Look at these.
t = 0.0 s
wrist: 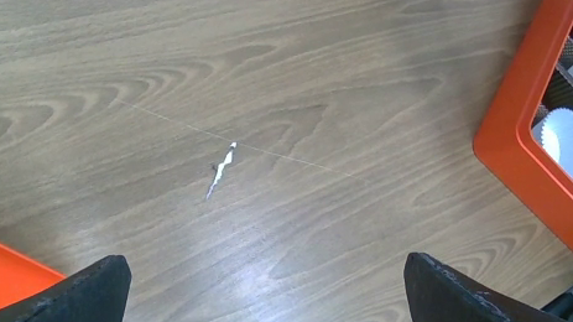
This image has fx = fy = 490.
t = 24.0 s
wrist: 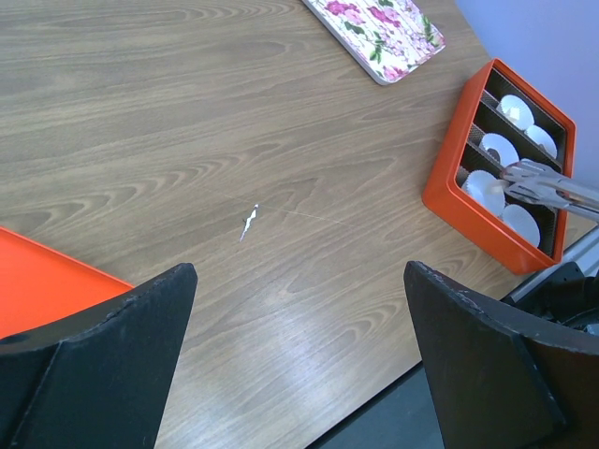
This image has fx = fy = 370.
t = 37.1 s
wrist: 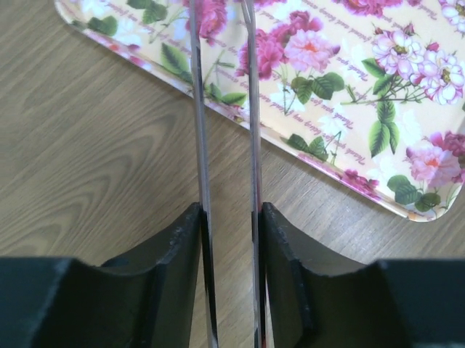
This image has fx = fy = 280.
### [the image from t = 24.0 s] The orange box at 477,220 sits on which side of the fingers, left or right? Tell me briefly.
right

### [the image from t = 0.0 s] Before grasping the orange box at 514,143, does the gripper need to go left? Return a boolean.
false

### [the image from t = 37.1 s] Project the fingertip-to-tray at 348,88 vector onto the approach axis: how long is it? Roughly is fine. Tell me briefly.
The tray at 348,88: 9 cm.

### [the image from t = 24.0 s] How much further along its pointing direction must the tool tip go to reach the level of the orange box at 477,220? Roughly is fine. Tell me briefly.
23 cm.

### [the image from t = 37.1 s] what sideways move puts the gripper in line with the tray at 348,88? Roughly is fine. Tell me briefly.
Roughly 8 cm right for the tray at 348,88.

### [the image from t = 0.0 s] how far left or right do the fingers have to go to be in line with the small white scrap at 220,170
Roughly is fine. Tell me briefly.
Maybe 3 cm left.

